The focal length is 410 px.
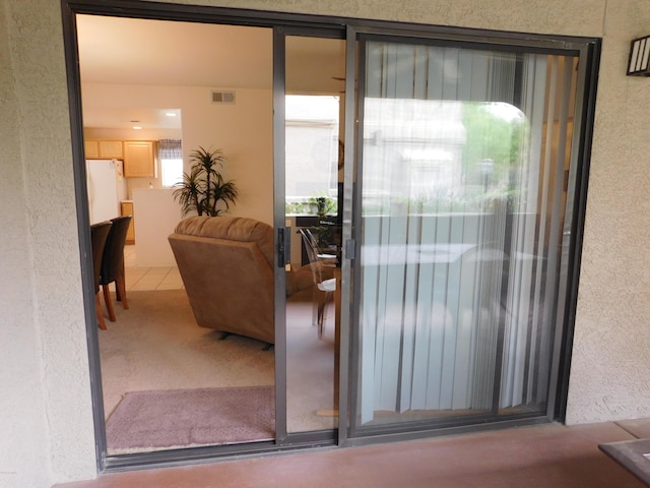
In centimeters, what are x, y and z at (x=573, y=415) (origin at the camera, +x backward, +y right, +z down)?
(-235, 141, 97)

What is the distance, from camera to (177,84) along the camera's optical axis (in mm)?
5578

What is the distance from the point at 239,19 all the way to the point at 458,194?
1.30 meters

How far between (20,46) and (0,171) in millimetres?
503

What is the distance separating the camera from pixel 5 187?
1552mm

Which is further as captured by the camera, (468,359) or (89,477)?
(468,359)

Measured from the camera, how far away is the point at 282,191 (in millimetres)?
1911

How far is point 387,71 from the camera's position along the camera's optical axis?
1.93 m

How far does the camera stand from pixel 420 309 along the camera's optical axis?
216 centimetres

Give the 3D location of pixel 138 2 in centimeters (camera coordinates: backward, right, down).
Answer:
(-167, -75, -98)

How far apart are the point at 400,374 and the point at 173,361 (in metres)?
1.77

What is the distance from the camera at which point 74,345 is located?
179 centimetres

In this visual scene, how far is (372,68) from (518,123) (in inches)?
32.2

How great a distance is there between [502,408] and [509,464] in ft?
1.22

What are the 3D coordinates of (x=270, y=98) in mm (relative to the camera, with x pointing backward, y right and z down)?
(-5656, -743, -1992)

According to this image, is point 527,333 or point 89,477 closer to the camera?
point 89,477

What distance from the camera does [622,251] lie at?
7.30 feet

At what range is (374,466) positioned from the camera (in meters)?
2.00

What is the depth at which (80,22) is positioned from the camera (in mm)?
3213

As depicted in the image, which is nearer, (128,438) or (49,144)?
(49,144)

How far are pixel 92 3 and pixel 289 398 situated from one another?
1989mm
